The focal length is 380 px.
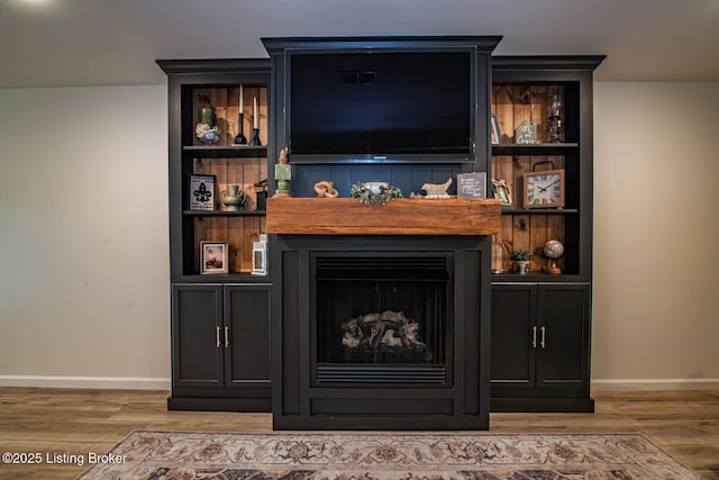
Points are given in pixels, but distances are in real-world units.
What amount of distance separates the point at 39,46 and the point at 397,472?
11.8 feet

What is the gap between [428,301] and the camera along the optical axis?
2.63 meters

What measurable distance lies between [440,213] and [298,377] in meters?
1.45

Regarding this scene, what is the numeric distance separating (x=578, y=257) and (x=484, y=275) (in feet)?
3.04

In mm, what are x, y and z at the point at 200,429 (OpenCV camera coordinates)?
(-1091, 1304, 2578)

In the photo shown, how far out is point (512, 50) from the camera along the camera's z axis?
105 inches

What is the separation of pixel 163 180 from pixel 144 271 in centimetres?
81

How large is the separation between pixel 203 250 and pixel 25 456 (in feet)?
5.38

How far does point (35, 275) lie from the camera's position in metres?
3.32

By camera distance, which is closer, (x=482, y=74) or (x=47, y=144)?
(x=482, y=74)

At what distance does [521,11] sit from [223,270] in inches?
108

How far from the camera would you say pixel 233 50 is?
106 inches

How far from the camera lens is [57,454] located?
2.29 m

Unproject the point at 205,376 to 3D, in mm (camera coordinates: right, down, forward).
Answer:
(-1186, 1044, 2883)

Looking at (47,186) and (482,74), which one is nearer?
(482,74)

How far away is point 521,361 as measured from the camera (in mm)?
2854

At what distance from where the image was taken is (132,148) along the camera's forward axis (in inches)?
128

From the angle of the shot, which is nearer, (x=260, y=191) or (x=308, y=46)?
(x=308, y=46)

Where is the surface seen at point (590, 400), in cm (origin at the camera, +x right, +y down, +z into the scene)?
(174, 121, 283)

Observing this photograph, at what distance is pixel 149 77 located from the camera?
10.2ft

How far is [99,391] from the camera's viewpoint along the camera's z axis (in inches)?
127
